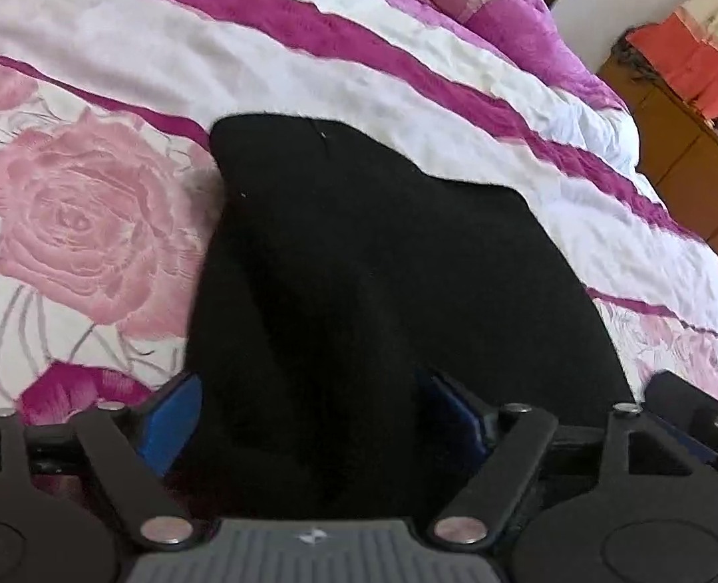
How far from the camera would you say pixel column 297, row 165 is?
Approximately 21.3 cm
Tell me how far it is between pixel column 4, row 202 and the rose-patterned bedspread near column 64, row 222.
Approximately 2.7 cm
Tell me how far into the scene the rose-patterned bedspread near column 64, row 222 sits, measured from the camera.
Approximately 16.8 cm
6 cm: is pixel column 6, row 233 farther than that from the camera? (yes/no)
Yes
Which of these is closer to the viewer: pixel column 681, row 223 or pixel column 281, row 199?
Pixel column 281, row 199
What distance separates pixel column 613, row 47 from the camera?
Approximately 215.0 cm
